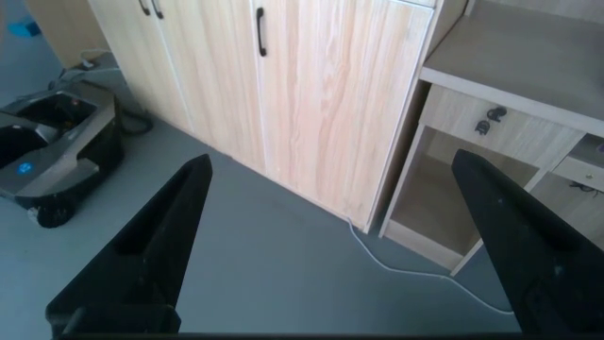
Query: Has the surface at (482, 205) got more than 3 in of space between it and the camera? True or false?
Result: True.
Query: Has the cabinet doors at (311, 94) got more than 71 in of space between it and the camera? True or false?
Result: False.
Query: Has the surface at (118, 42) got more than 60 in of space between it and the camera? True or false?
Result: False.
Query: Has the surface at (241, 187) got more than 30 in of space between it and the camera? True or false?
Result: True.
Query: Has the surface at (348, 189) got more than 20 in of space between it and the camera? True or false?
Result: True.
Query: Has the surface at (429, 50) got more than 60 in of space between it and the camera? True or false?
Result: False.
